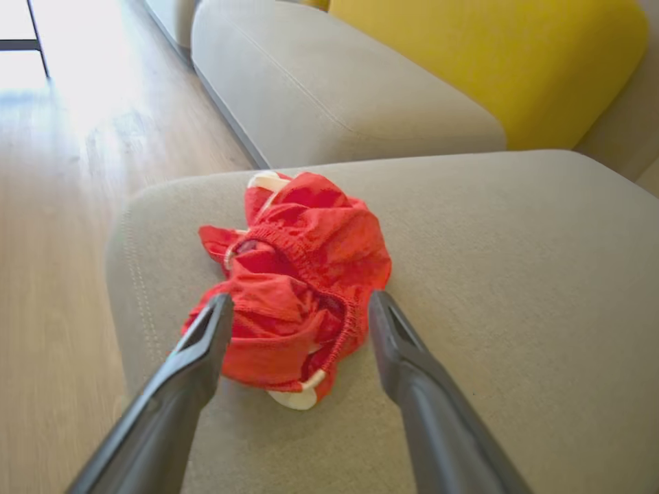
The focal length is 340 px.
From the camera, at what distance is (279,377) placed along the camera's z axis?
215 mm

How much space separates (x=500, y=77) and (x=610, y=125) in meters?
0.441

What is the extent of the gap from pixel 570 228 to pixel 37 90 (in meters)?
1.574

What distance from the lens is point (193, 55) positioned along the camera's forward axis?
1324 mm

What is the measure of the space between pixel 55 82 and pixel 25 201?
713mm

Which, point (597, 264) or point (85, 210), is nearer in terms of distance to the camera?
point (597, 264)

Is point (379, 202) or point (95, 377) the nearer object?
point (379, 202)

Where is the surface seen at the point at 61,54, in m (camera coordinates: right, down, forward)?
(-1.143, -0.827, 1.323)

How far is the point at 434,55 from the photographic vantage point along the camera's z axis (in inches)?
42.50

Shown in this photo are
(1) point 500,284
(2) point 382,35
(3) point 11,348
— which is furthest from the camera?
(2) point 382,35

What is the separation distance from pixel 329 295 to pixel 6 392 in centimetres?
57.8

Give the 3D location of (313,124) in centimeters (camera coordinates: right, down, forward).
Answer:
(-3.4, -24.8, 69.5)

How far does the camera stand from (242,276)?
22.3cm

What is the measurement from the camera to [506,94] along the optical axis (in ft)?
3.063

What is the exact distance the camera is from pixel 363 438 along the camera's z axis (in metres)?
0.242

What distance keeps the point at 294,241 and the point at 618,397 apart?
0.339 metres

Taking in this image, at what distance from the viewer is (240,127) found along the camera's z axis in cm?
103.3

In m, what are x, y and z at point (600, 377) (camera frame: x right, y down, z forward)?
(0.263, 0.126, 0.349)

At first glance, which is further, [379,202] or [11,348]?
[11,348]

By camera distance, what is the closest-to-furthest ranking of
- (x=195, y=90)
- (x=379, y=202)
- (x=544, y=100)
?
(x=379, y=202) < (x=544, y=100) < (x=195, y=90)

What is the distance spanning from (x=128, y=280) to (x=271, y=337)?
0.578 feet

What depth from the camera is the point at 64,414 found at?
0.479m

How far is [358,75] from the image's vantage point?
850 millimetres
